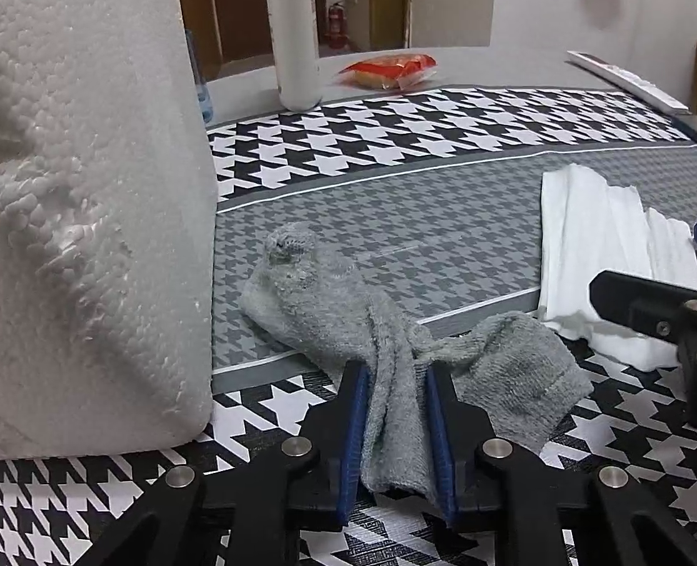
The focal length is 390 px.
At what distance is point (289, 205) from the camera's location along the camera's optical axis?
0.208 m

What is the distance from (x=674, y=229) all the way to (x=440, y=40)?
5.468 ft

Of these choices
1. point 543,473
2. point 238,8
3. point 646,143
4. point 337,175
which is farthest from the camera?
point 238,8

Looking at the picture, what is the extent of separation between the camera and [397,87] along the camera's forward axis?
30.4 centimetres

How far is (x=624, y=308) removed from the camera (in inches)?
4.16

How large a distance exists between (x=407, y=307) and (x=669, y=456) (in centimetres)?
12.3

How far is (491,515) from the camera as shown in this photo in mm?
60

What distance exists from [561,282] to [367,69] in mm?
267

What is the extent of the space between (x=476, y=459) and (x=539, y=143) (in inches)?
9.56

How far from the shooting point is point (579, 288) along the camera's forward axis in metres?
0.143

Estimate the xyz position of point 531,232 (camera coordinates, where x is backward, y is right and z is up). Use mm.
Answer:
(-178, 92, 26)

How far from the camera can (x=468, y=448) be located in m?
0.076

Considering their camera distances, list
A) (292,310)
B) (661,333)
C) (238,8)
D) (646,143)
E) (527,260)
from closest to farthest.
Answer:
(661,333) < (292,310) < (527,260) < (646,143) < (238,8)

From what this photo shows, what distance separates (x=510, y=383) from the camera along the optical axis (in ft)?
0.380

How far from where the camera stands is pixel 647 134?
0.258m

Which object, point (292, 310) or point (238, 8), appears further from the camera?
point (238, 8)

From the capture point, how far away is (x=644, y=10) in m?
0.956

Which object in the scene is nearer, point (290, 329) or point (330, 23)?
point (290, 329)

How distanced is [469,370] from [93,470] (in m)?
0.150

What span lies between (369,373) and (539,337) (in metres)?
0.061

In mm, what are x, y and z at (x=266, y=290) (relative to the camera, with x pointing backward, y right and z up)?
(-151, -33, -3)

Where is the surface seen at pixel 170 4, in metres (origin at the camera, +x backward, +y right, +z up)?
(-0.127, -0.086, 0.123)

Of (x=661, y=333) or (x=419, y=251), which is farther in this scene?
(x=419, y=251)
